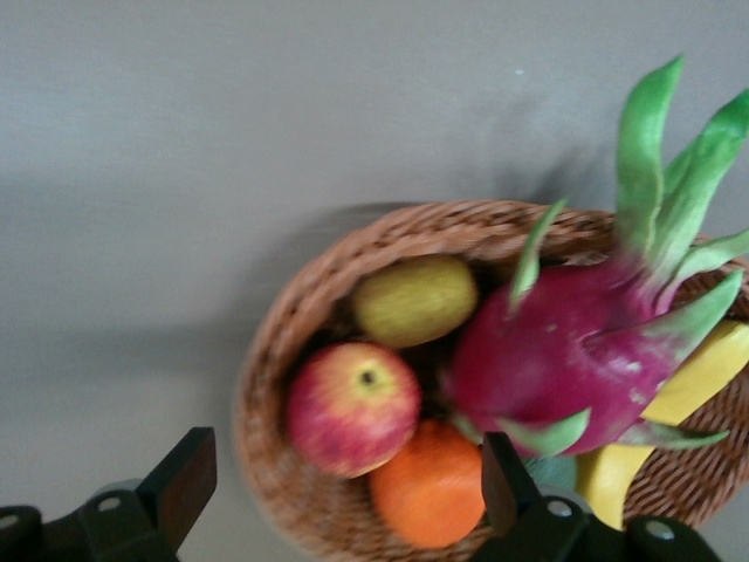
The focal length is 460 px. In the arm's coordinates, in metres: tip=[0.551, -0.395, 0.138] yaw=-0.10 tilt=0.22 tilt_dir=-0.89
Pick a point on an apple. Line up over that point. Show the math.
Apple: pixel (355, 395)
Where the gripper would land: (335, 373)
Error right in the picture ≈ 0.009 m
Error up in the picture ≈ -0.009 m
Picture right, in the arm's axes = (cos(yaw), sin(yaw)) = (cos(-0.10), sin(-0.10)) = (0.995, -0.100)
Picture up, in the arm's axes = (-sin(yaw), cos(yaw)) = (0.100, 0.995)
Move = error right × picture right + error up × picture up = 0.009 × (0.995, -0.100) + (-0.009) × (0.100, 0.995) = (0.008, -0.010) m
Goal = tip + move = (0.551, -0.395) + (0.008, -0.010) = (0.559, -0.405) m
Distance to move = √(0.008² + (-0.010)²) = 0.013 m
Already lined up (within 0.02 m)? 0.013 < 0.02, so yes
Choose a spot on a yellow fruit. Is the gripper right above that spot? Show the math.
Yellow fruit: pixel (417, 299)
Where the gripper would land: (335, 373)
Error right in the picture ≈ 0.042 m
Error up in the picture ≈ 0.037 m
Picture right, in the arm's axes = (cos(yaw), sin(yaw)) = (cos(-0.10), sin(-0.10)) = (0.995, -0.100)
Picture up, in the arm's axes = (-sin(yaw), cos(yaw)) = (0.100, 0.995)
Move = error right × picture right + error up × picture up = 0.042 × (0.995, -0.100) + 0.037 × (0.100, 0.995) = (0.045, 0.033) m
Goal = tip + move = (0.551, -0.395) + (0.045, 0.033) = (0.596, -0.362) m
Distance to move = √(0.045² + 0.033²) = 0.056 m
Lined up (within 0.02 m)? 0.056 ≥ 0.02, so no
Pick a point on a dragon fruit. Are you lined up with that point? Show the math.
Dragon fruit: pixel (570, 348)
Where the gripper would land: (335, 373)
Error right in the picture ≈ 0.105 m
Error up in the picture ≈ 0.021 m
Picture right, in the arm's axes = (cos(yaw), sin(yaw)) = (cos(-0.10), sin(-0.10)) = (0.995, -0.100)
Picture up, in the arm's axes = (-sin(yaw), cos(yaw)) = (0.100, 0.995)
Move = error right × picture right + error up × picture up = 0.105 × (0.995, -0.100) + 0.021 × (0.100, 0.995) = (0.107, 0.010) m
Goal = tip + move = (0.551, -0.395) + (0.107, 0.010) = (0.658, -0.385) m
Distance to move = √(0.107² + 0.010²) = 0.107 m
Lined up (within 0.02 m)? 0.107 ≥ 0.02, so no
